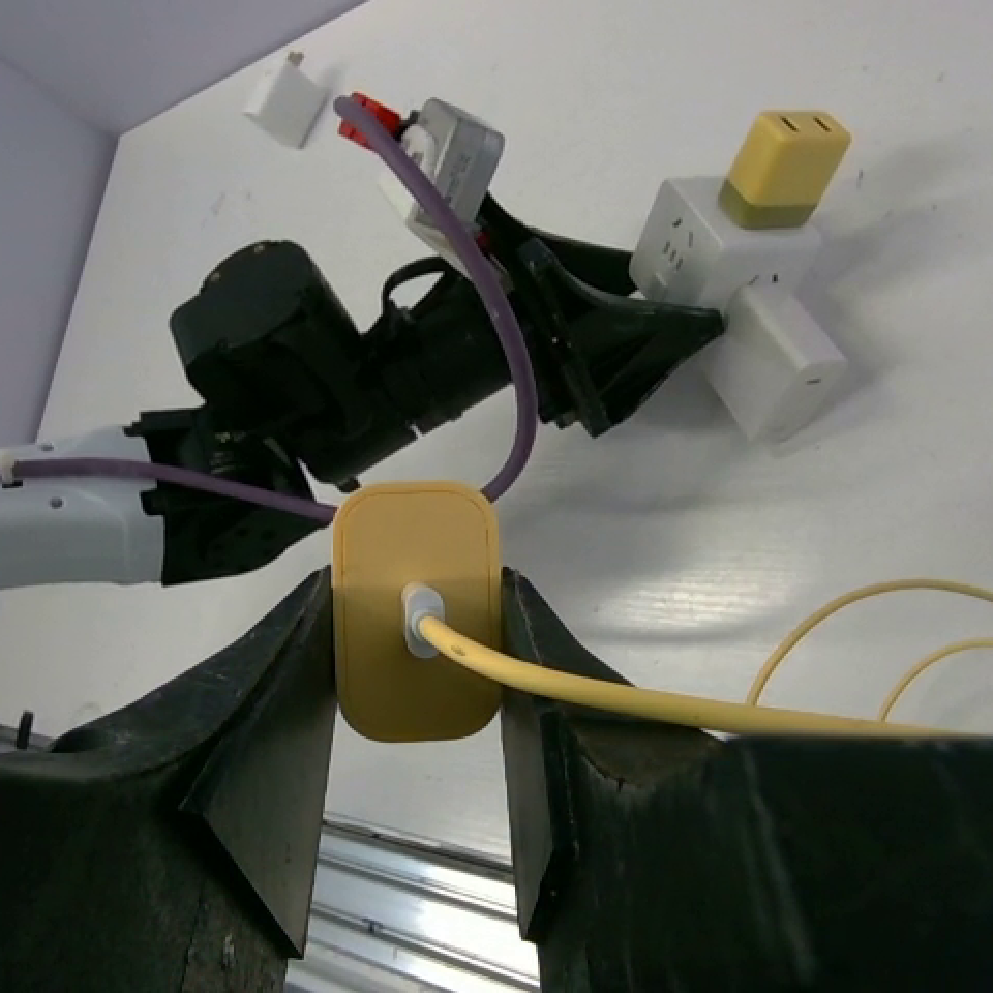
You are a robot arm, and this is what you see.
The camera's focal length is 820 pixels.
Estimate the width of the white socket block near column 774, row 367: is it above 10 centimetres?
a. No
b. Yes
a
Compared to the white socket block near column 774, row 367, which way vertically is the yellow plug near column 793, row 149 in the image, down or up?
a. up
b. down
a
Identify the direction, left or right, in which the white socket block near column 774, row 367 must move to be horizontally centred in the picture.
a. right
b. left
b
